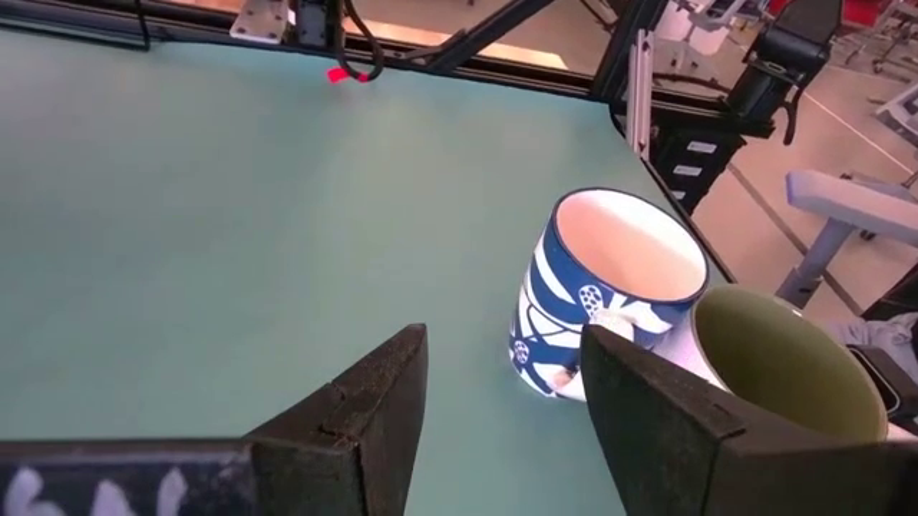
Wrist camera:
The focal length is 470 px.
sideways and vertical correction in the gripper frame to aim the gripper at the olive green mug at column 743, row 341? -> 14.9 cm right / 7.6 cm down
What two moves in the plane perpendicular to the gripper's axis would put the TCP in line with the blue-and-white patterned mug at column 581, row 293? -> 4.5 cm right / 3.2 cm down
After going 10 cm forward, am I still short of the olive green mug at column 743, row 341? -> yes
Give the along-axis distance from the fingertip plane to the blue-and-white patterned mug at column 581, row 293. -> roughly 10.2 cm
